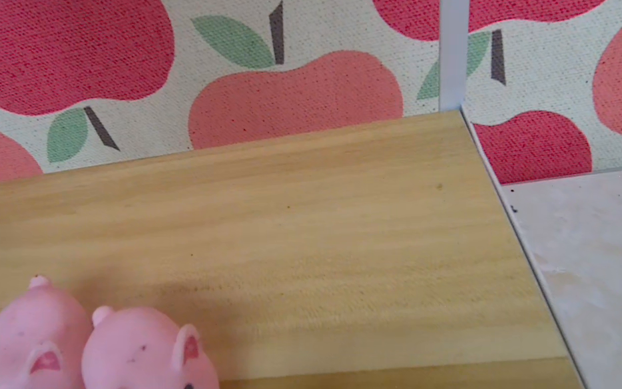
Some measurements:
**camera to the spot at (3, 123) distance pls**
Along the camera's viewing axis, the spot at (3, 123) is 380 millimetres out.

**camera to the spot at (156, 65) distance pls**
Along the camera's viewing axis, the spot at (156, 65) is 354 millimetres out.

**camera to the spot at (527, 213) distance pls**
Along the camera's viewing axis, the spot at (527, 213) is 377 millimetres out.

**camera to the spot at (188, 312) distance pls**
Along the camera's viewing axis, the spot at (188, 312) is 160 millimetres out.

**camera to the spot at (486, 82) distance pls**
Along the camera's viewing axis, the spot at (486, 82) is 373 millimetres out.

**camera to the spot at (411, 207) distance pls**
Along the camera's viewing axis, the spot at (411, 207) is 178 millimetres out.

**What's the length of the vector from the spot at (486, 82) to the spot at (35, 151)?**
distance from the spot at (486, 82) to the spot at (35, 151) is roughly 402 millimetres

